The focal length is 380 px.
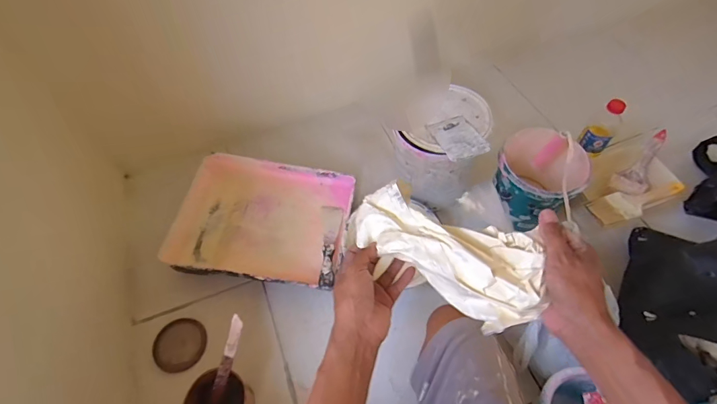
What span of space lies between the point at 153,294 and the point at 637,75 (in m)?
1.703

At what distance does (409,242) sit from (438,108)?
1.431 feet

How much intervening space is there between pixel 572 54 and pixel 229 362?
162.9 centimetres

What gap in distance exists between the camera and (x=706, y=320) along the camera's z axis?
1.993 feet

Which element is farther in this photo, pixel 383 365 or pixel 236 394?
pixel 383 365

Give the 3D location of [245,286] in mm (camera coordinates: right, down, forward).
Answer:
(-235, 175, 786)

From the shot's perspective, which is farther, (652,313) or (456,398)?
(652,313)

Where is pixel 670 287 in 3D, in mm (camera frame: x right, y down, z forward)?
(540, 148, 657)

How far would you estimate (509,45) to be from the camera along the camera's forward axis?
1.580 m

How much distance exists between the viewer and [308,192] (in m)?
0.886

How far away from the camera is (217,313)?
760 mm

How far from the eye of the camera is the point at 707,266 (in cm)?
64.5

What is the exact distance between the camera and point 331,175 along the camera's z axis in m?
0.894

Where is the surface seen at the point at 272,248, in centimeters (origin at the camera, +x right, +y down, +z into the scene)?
(-18.5, 10.1, 81.8)

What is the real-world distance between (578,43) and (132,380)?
5.846 feet

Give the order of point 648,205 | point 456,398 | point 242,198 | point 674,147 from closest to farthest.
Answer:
1. point 456,398
2. point 648,205
3. point 242,198
4. point 674,147

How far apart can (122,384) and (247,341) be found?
0.216 m

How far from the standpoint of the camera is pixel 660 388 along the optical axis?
12.11 inches

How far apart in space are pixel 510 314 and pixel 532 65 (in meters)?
1.490

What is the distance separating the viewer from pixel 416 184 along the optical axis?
80.4 centimetres

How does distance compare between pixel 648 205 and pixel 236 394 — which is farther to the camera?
pixel 648 205

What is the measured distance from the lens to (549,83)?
1.566 metres

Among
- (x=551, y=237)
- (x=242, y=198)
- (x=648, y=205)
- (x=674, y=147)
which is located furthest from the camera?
(x=674, y=147)
